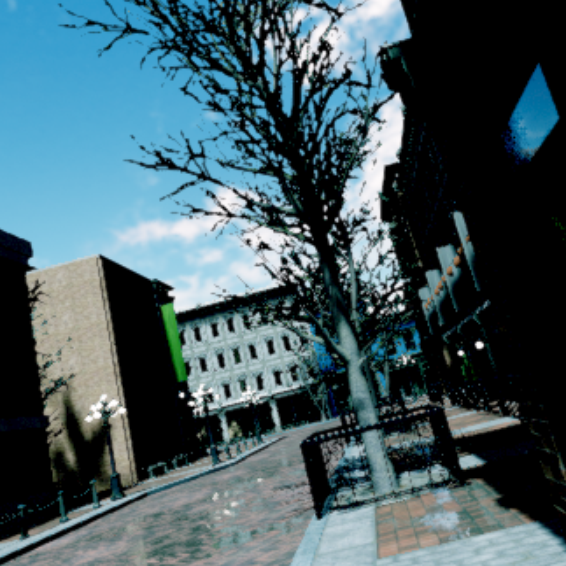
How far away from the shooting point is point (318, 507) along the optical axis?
756 centimetres

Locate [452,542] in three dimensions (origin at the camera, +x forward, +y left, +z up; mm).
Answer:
(5020, -1550, -2352)

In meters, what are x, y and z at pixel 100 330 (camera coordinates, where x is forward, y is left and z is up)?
(29.45, 9.27, -2.43)

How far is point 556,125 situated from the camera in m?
2.92

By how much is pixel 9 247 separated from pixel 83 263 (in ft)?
28.1

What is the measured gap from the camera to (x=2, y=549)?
45.6 ft

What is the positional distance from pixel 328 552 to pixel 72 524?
11823 mm

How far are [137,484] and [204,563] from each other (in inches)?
797

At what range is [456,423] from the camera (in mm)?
16515

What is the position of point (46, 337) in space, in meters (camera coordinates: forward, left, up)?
(29.83, 12.13, -2.81)

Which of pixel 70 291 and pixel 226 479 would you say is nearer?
pixel 226 479

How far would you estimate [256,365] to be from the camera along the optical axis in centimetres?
5422

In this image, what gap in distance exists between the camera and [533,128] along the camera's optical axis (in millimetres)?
3441

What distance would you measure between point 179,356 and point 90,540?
2395 cm

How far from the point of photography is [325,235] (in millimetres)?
9301

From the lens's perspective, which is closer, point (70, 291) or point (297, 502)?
point (297, 502)

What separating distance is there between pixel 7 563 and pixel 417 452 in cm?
903

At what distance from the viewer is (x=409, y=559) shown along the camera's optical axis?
4.86 metres

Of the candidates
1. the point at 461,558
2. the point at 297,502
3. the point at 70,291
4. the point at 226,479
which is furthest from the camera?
the point at 70,291

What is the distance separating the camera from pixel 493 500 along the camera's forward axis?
6224mm

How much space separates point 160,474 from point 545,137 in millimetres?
30956

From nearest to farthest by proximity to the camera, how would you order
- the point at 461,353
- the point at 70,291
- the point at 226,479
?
the point at 226,479 → the point at 461,353 → the point at 70,291
